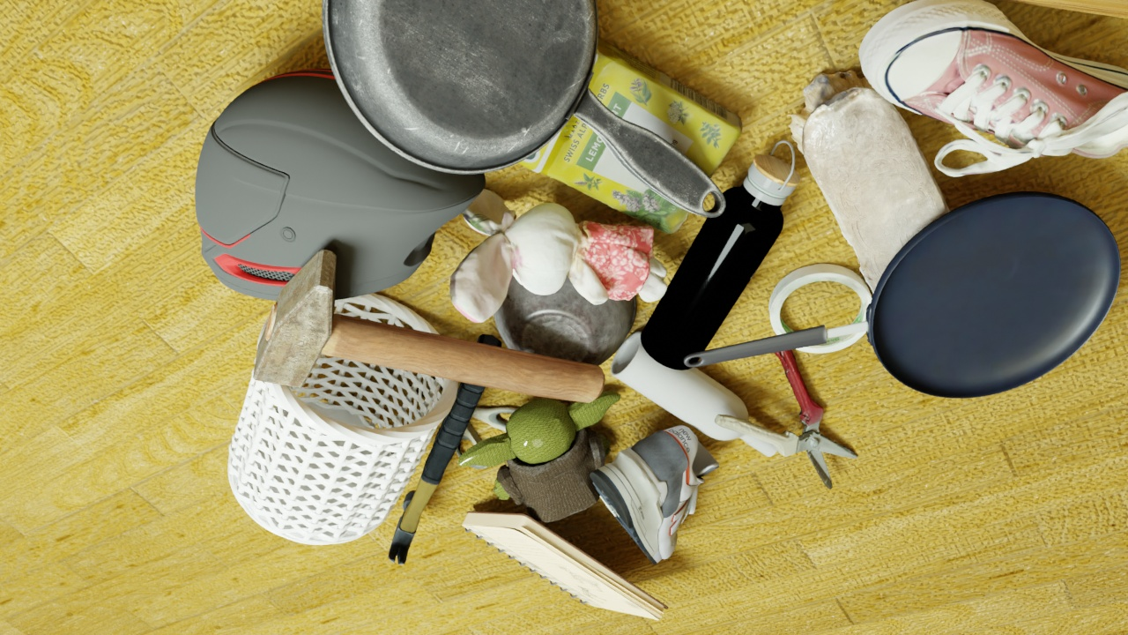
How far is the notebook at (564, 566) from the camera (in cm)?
97.9
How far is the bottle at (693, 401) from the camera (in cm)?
82.9
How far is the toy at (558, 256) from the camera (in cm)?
70.3
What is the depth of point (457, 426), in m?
0.909
